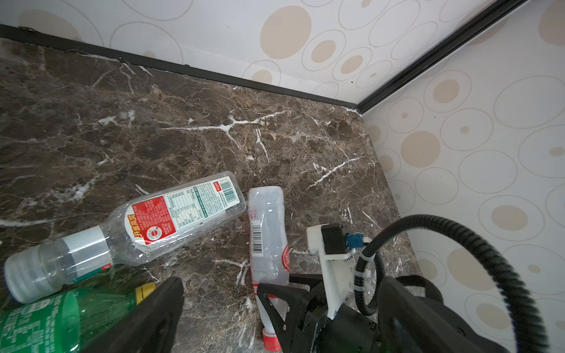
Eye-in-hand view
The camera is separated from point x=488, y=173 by 0.499 m.
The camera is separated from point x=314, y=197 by 0.424 m.
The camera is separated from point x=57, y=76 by 0.244 m.
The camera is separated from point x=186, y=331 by 0.234 m.
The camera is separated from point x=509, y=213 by 0.477 m.
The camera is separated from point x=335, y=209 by 0.447 m.
